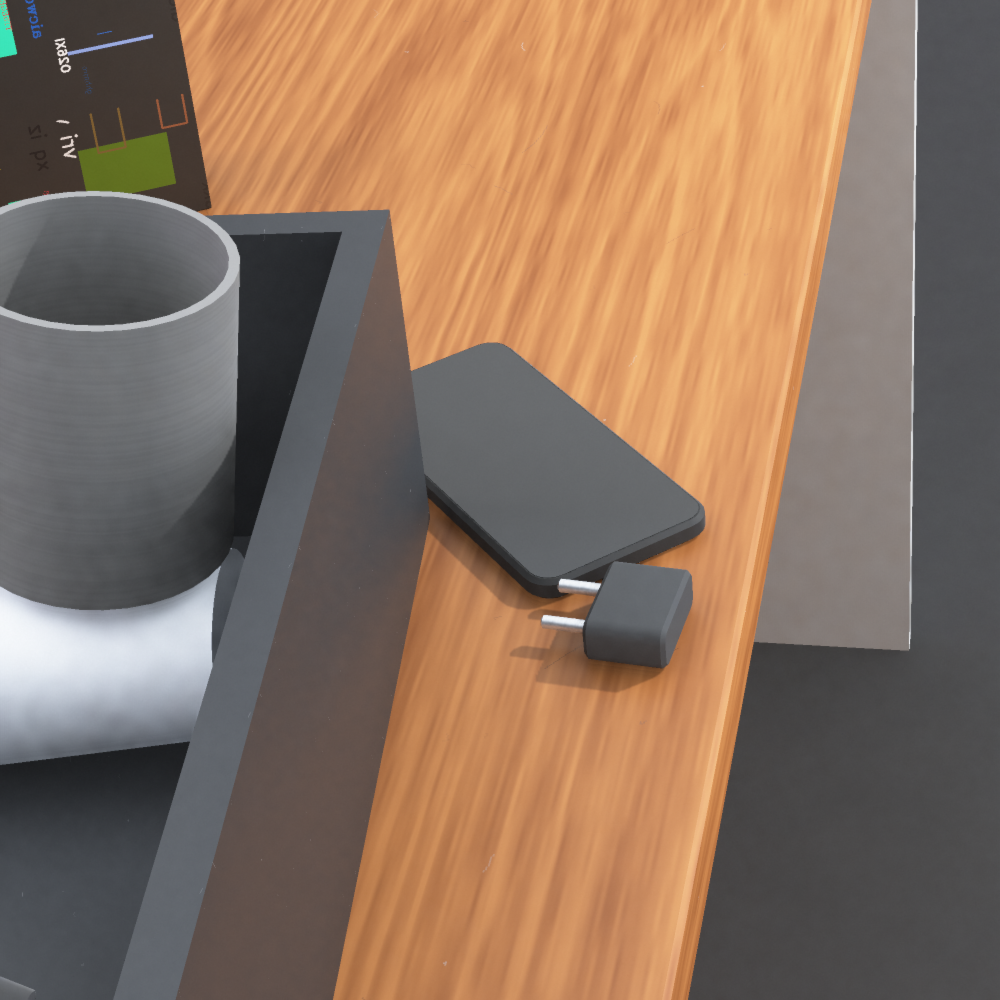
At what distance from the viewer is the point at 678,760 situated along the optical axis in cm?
72.3

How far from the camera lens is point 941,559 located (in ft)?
5.79

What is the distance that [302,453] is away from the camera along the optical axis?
0.66 m

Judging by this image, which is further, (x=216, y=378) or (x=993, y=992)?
(x=993, y=992)

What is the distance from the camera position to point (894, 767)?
159.1 centimetres

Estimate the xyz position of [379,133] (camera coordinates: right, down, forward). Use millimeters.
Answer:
(-53, -161, 1072)

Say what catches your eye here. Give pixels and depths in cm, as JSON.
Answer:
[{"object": "charger", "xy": [630, 613], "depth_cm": 75.7}]

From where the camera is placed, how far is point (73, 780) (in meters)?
0.73

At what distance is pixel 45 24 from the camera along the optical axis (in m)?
0.96

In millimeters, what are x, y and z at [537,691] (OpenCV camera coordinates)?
(12, 59, 754)

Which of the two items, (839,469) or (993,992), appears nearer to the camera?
(993,992)

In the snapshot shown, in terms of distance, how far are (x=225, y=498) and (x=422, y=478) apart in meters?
0.14

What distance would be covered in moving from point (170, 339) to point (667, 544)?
22.3cm

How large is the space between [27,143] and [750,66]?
1.067 ft

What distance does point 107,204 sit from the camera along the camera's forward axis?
0.69 meters

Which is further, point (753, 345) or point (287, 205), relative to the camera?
point (287, 205)

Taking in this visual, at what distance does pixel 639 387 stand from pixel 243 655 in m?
0.33

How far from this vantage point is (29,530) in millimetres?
670
